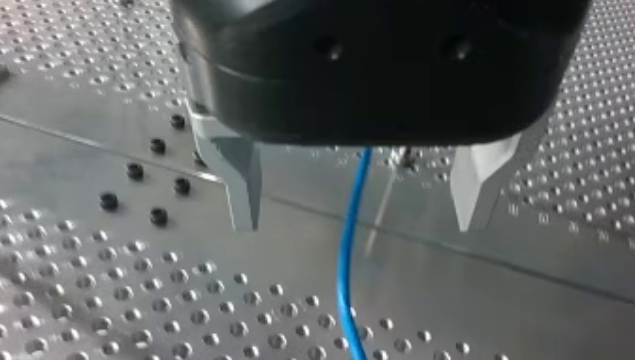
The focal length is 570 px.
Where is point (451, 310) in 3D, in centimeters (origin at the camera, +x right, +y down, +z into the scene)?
(7.2, 7.0, 30.8)

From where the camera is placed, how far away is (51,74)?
42.1 cm

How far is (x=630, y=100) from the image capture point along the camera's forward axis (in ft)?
1.771

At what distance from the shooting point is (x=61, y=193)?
0.330 meters

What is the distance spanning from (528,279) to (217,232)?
0.183 meters

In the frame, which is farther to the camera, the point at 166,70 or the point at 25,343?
the point at 166,70

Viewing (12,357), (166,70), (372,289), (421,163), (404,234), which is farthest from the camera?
(166,70)

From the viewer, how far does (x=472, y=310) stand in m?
0.311

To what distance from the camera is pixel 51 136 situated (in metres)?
0.367

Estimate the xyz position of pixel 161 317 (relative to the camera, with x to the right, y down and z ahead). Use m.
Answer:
(-0.075, 0.066, 0.274)

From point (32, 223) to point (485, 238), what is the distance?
0.263 metres

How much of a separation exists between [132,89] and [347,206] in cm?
18.7

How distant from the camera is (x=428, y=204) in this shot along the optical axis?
37.6 centimetres

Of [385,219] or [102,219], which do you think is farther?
[385,219]

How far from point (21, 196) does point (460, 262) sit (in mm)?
255

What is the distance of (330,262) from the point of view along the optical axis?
0.320 m

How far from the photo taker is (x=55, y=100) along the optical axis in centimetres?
39.7

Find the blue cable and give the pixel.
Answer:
(343, 272)
